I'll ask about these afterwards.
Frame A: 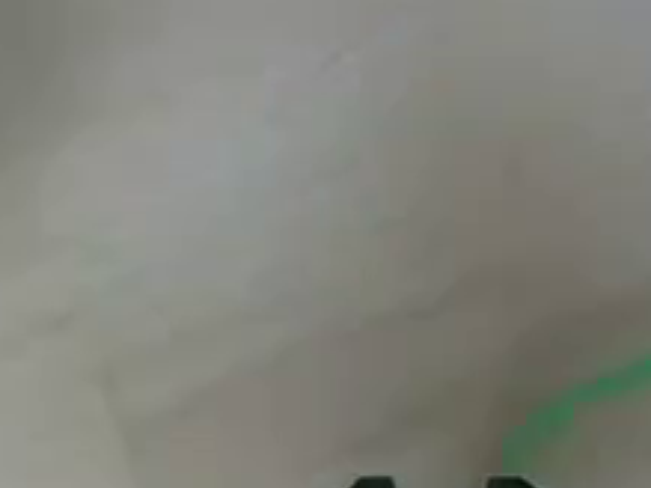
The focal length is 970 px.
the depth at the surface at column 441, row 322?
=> about 11.3 cm
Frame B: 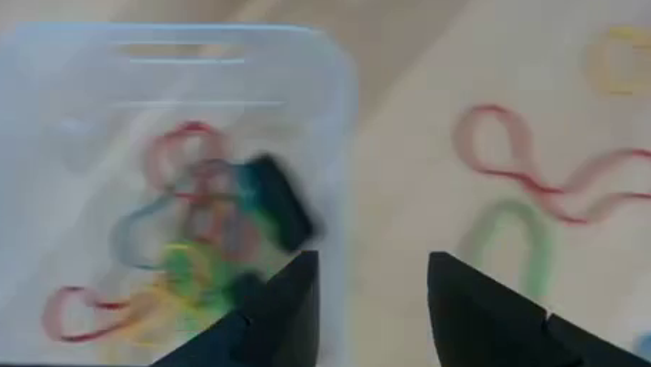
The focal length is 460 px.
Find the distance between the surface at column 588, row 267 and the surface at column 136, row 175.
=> about 26.4 cm
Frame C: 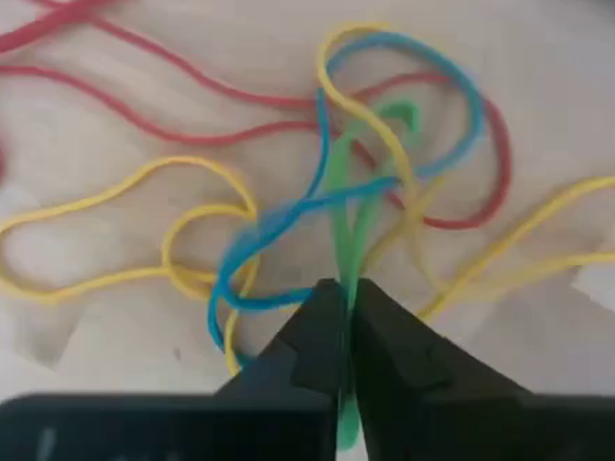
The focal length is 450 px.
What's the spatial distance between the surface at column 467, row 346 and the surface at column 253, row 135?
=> about 8.6 cm
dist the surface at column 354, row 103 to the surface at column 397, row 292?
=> about 5.3 cm
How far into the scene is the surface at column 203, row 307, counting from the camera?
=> about 12.5 cm
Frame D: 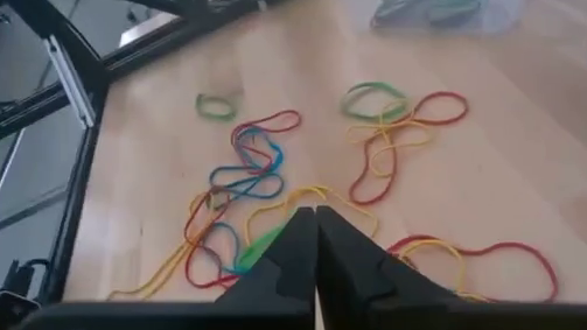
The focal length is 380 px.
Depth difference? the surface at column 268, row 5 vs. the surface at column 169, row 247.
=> about 23.9 cm
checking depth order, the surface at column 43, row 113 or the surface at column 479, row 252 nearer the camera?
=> the surface at column 479, row 252
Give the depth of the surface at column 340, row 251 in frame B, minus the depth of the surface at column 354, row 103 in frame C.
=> 14.3 cm
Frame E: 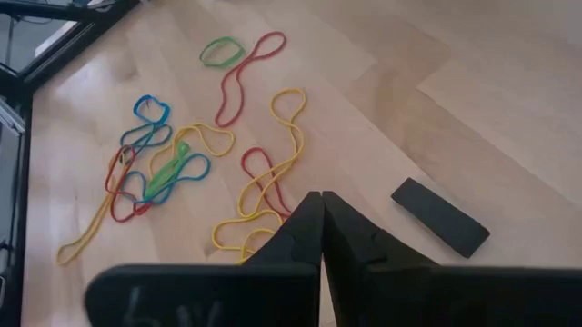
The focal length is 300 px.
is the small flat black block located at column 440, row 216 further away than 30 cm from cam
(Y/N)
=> N
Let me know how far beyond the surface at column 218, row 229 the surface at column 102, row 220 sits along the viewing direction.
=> about 6.9 cm
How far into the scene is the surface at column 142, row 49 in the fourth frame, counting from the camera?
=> about 62.7 cm
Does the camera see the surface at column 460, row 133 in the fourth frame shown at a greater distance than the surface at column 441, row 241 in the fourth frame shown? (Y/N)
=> Y
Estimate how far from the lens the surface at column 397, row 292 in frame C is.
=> about 12.7 cm
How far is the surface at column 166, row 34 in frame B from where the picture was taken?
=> about 25.0 cm
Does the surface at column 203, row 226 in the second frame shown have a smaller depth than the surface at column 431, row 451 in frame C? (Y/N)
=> N
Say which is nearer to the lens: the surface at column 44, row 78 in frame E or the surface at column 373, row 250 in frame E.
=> the surface at column 373, row 250 in frame E
